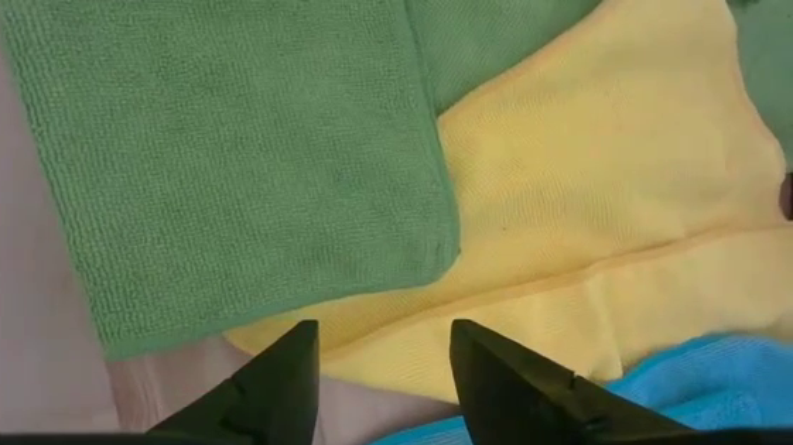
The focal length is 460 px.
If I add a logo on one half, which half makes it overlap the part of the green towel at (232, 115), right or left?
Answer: left
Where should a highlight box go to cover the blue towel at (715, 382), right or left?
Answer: right
